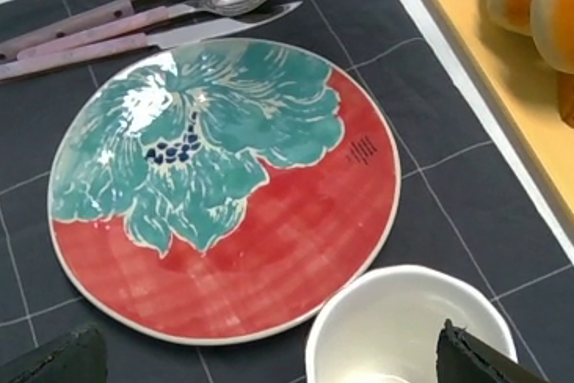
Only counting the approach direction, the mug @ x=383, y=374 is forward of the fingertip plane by 58 millimeters.
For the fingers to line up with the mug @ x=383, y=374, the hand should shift 45 millimeters to the right.
